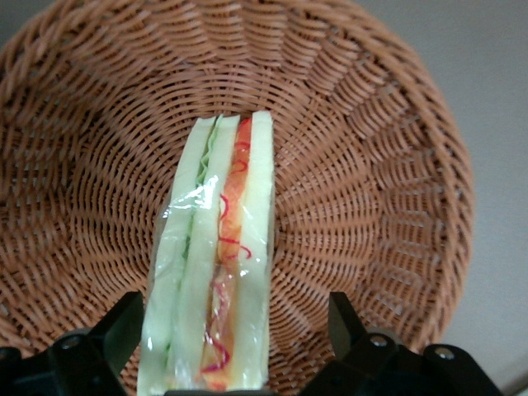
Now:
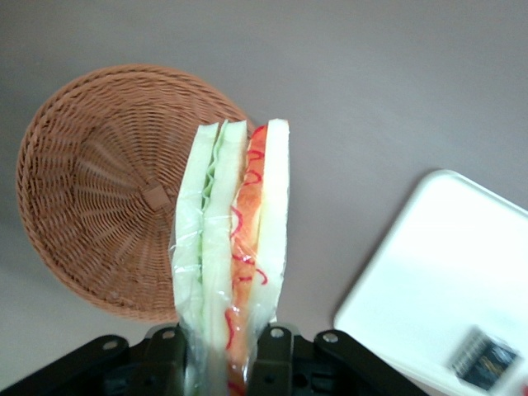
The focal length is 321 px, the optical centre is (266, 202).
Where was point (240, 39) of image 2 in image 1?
[459, 29]
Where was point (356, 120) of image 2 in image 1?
out of view
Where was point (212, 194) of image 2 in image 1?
moved
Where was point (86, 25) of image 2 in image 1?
out of view
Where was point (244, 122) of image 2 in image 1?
moved
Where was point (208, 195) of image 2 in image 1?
moved
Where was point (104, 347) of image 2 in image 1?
on the gripper
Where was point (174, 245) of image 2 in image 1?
moved
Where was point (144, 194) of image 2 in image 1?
hidden
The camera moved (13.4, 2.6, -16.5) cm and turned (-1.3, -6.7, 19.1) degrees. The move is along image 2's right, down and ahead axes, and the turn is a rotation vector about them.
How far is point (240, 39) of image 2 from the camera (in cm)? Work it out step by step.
In image 1: (459, 29)
Lens distortion: small
With the camera's turn undone = (459, 29) rotated by (1.3, 6.7, -19.1) degrees = (440, -58)
Shift in x = 440 − 240 = 200 px
Pixels from centre = 440 − 266 = 174 px
Depth = (focal length × move right − pixels from centre × move ahead) ÷ shift = (321 × 13.4 − 174 × (-16.5)) ÷ 200 = (4301.4 − (-2871)) ÷ 200 = 7172.4 ÷ 200 = 35.9 cm
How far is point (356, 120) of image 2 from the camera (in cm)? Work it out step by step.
In image 1: out of view, so can't triangulate
Estimated depth ≈ 37.5 cm
